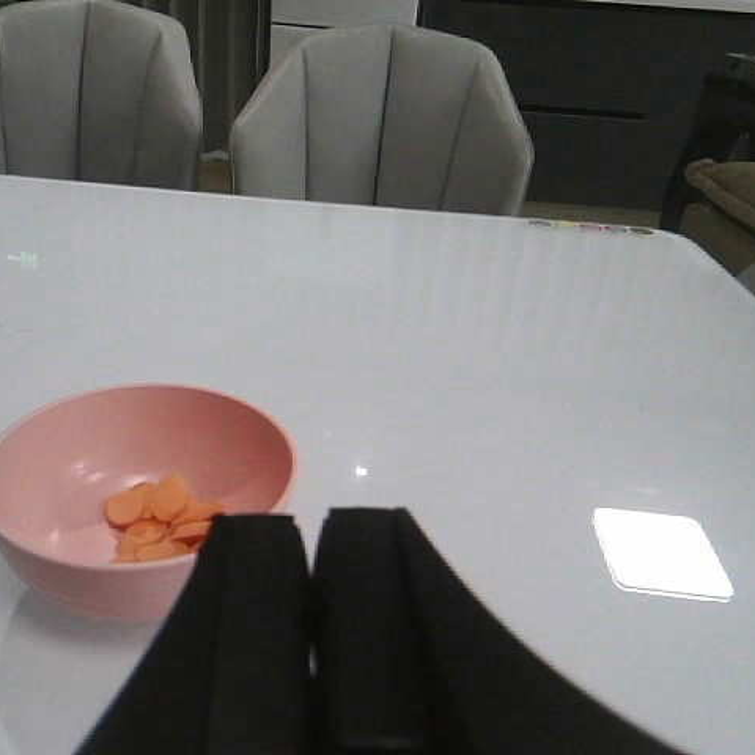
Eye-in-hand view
### how far left-right is the pink bowl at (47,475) relative to the hand
Left 12.0cm.

### How far forward is the pink bowl, measured from the fingertips along where the gripper points?
22.4cm.

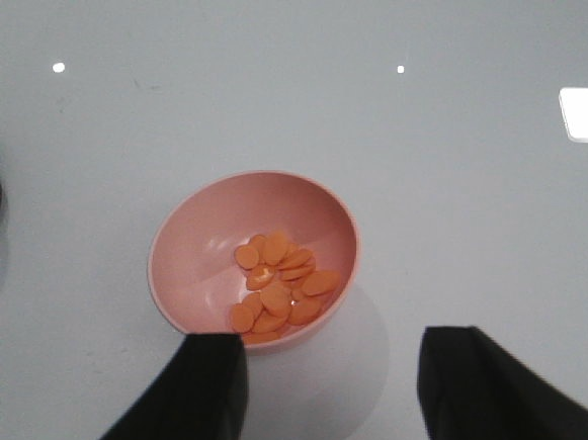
### how far left-right is the pink bowl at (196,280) relative to the hand
Left 9.2cm.

### How far forward is the pink bowl, measured from the fingertips along where the gripper points?
21.7cm.

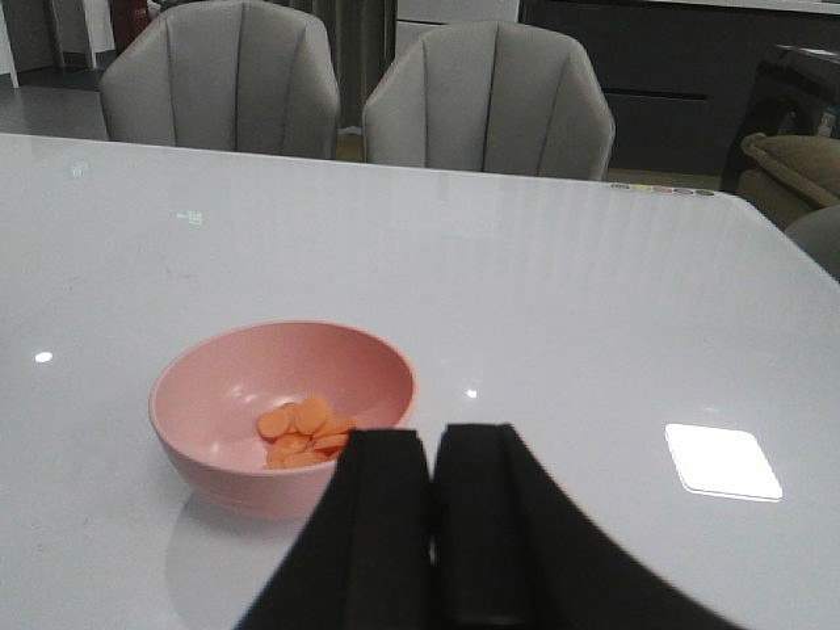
### how far left-right is the pink bowl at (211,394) relative to the hand
Left 12.0cm.

### How far forward is the pink bowl, measured from the fingertips along where the gripper points?
22.6cm.

